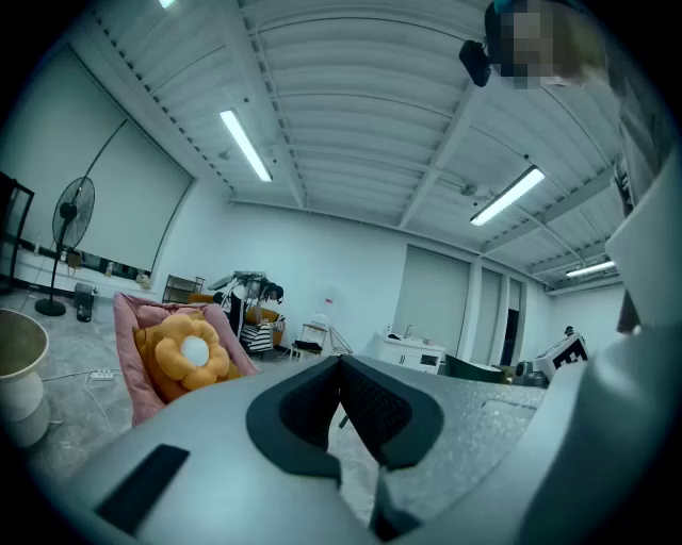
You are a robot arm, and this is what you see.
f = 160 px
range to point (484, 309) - 2818mm
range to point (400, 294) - 2860mm
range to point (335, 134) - 1581mm
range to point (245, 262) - 2965mm
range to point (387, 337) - 2203mm
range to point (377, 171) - 2008mm
